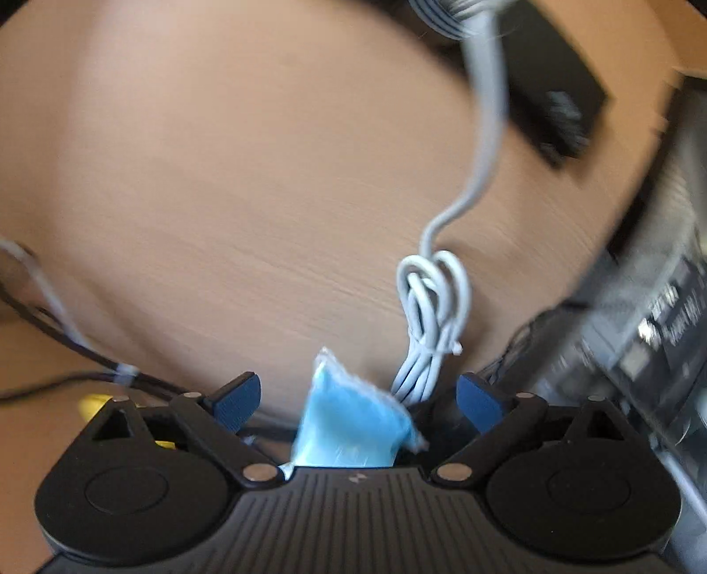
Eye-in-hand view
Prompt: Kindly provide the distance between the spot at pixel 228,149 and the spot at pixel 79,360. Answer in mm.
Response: 183 mm

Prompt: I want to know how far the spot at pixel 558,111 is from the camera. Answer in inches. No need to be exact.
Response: 7 in

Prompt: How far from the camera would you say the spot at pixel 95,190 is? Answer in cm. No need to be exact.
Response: 16 cm

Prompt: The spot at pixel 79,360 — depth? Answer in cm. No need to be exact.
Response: 18 cm

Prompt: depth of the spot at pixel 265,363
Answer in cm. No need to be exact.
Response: 24 cm

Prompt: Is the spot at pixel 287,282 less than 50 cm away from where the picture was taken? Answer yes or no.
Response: yes

